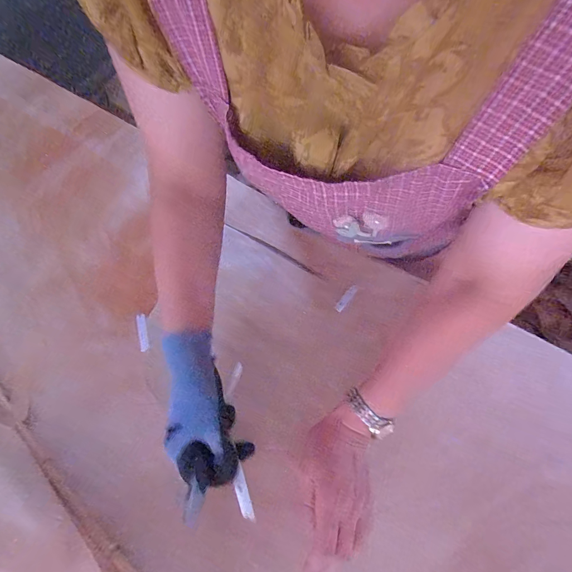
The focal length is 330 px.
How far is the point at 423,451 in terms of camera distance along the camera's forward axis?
18.23 inches

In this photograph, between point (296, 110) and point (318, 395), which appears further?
point (318, 395)

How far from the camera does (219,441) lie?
36.2 cm

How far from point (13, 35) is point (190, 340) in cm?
55.9

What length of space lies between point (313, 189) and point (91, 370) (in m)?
0.45

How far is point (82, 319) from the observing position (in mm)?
529

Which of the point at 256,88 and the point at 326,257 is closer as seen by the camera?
the point at 256,88

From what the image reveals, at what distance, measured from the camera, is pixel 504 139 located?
0.18 m

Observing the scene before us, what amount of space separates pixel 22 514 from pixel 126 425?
0.14 metres

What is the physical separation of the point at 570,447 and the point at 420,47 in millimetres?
520

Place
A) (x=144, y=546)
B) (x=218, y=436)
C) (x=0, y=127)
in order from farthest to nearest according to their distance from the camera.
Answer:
(x=0, y=127), (x=144, y=546), (x=218, y=436)

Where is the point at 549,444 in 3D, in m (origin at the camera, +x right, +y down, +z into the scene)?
(0.351, 0.211, 0.441)

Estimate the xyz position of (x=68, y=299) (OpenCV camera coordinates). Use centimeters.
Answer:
(-36.0, 2.3, 54.8)

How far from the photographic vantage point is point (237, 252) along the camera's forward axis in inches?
21.31

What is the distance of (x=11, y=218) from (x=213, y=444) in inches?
22.60

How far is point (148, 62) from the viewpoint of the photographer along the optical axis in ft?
0.80

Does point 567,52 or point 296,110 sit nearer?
point 567,52

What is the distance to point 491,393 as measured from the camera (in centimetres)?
48.2

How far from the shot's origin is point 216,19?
20.8 cm

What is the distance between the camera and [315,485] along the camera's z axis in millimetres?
344

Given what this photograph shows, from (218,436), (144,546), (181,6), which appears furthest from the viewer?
(144,546)

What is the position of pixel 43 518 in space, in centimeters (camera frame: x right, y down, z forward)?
(-29.6, 28.3, 40.3)

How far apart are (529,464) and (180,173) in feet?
1.88
